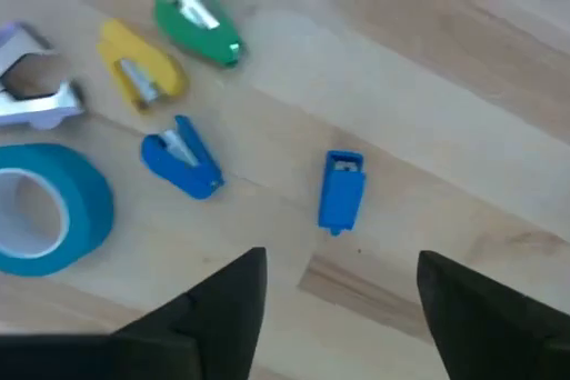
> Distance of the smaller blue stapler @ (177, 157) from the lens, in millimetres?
166
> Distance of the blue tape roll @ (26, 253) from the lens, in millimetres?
166
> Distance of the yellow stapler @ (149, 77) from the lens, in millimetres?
158
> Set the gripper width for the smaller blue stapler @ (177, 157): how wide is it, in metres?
0.024
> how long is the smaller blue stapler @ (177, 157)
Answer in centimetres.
3.6
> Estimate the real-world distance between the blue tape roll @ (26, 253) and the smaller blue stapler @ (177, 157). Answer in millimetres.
84
